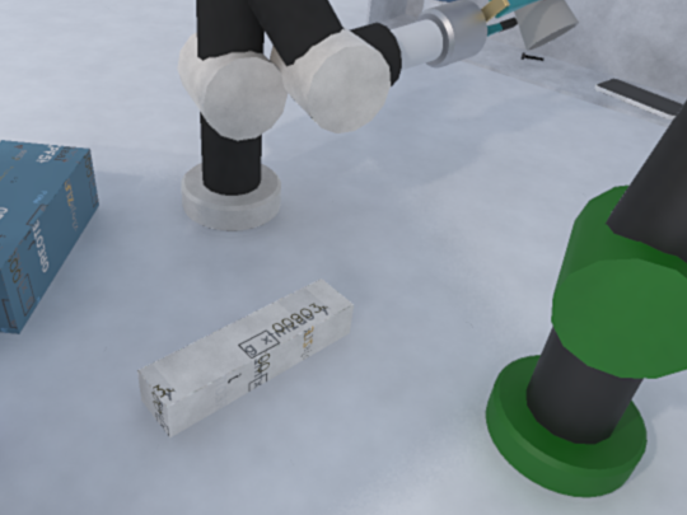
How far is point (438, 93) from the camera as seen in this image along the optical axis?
109.6 cm

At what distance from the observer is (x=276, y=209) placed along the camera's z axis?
2.438ft

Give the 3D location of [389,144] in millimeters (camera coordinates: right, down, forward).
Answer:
(69, -168, 927)

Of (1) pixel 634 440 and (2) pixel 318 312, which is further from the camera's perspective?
(2) pixel 318 312

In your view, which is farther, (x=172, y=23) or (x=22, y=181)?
(x=172, y=23)

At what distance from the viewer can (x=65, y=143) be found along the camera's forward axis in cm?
83.8

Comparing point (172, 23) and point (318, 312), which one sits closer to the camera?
point (318, 312)

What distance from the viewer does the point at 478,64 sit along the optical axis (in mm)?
1217

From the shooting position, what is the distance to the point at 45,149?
0.67m

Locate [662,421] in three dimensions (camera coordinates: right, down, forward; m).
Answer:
(0.280, 0.144, 0.564)

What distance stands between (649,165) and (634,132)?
0.74 meters

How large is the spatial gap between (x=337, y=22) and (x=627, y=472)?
46.4cm

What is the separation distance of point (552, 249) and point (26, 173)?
1.945ft

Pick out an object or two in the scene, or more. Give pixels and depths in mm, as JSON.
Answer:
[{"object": "box", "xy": [242, 356], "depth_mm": 519}, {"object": "cup", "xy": [542, 10], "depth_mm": 768}]

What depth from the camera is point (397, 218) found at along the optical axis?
77.5 cm

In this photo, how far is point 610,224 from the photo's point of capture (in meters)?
0.41

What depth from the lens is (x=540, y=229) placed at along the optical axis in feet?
2.58

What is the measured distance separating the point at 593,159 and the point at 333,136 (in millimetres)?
392
